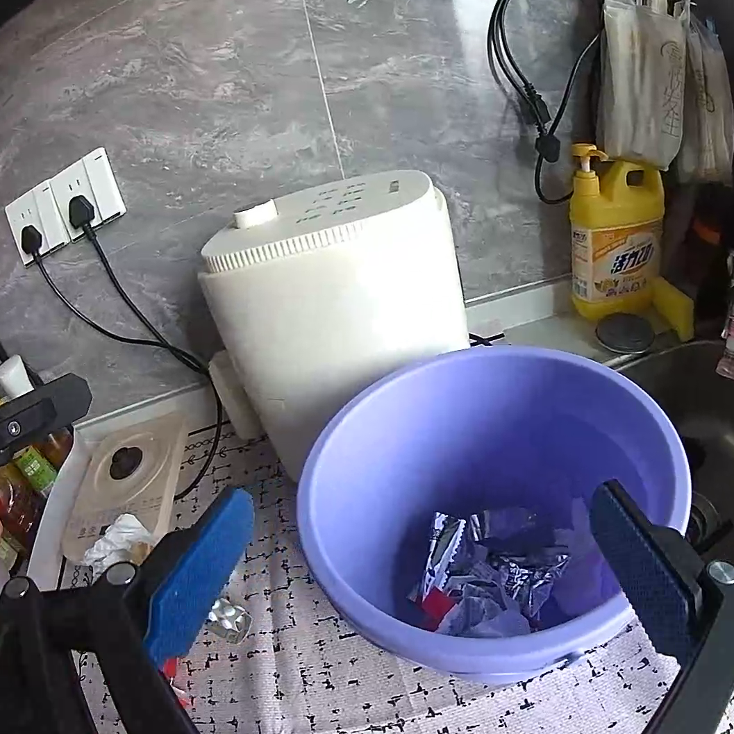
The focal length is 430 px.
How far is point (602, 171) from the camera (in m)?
0.47
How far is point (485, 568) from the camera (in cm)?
27.0
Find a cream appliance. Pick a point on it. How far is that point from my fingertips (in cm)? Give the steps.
Where the fingertips would meet: pixel (423, 480), depth ≈ 12.9 cm
Cream appliance: pixel (332, 286), depth ≈ 26.9 cm
Ahead = object depth − fingertip depth = 26.9 − 12.9 = 14.0 cm
Right of the fingertips ≈ -5.7 cm
Down from the fingertips ≈ -8.6 cm
Total distance = √(ahead² + right² + down²) = √(14.0² + (-5.7)² + (-8.6)²) = 17.4 cm
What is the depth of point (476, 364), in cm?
27.4
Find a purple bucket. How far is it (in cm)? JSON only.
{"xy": [460, 433], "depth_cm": 29.4}
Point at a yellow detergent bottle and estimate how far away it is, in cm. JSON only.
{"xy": [618, 211], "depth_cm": 46.7}
